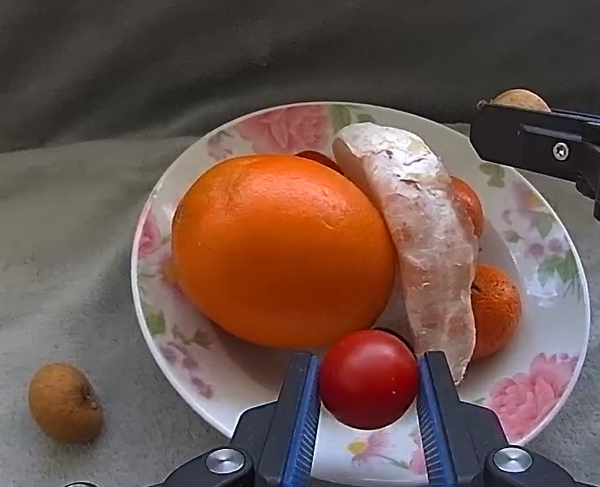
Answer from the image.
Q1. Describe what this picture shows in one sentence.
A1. A gripper's jaws are around a small red tomato by a floral plate of fruit, including a large orange and a pale peeled citrus segment, on a gray cloth with a small brown round fruit to the left.

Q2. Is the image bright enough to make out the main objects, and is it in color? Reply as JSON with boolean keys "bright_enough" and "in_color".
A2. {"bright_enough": true, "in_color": true}

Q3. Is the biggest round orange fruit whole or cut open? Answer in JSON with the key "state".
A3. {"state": "whole"}

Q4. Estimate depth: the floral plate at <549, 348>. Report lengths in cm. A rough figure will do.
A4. The floral plate at <549, 348> sits about 17 centimetres away.

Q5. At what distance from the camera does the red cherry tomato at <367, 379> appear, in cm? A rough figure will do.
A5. The camera is 11 centimetres from the red cherry tomato at <367, 379>.

